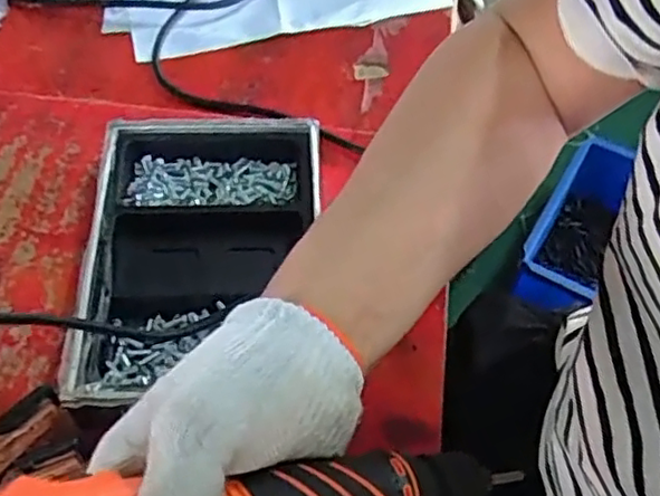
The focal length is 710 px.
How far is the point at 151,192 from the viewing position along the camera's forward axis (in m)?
0.52

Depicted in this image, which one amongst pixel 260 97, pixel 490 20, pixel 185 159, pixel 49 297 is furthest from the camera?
pixel 260 97

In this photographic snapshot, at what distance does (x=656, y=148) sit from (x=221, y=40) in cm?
43.6

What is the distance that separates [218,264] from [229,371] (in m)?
0.27

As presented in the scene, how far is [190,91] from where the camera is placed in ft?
2.04

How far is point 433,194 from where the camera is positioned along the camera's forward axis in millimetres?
342

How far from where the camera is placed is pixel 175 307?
46.1 centimetres

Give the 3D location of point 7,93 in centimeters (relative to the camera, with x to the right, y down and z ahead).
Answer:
(-27.0, -12.9, 60.2)

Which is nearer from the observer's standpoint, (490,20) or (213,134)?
(490,20)

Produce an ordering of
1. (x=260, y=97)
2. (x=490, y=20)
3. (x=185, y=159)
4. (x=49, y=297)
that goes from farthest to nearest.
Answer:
1. (x=260, y=97)
2. (x=185, y=159)
3. (x=49, y=297)
4. (x=490, y=20)

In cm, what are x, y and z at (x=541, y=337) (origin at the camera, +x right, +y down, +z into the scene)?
(16.6, 7.1, 55.6)

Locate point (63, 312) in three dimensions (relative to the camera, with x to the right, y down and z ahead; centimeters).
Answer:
(-18.3, 4.4, 48.4)

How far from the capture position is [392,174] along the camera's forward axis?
35.5 cm

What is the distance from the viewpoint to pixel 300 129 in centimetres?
53.7

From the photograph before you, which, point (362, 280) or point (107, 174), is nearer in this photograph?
point (362, 280)

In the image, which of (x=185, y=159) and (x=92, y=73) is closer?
(x=185, y=159)

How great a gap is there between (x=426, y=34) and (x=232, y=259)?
0.30 metres

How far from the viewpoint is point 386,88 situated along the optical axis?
2.050ft

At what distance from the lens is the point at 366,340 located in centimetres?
31.4

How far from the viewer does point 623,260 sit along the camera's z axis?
363 mm

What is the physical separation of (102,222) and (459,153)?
0.821 ft

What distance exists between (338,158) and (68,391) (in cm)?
28.0

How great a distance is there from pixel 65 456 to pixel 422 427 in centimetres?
21.5
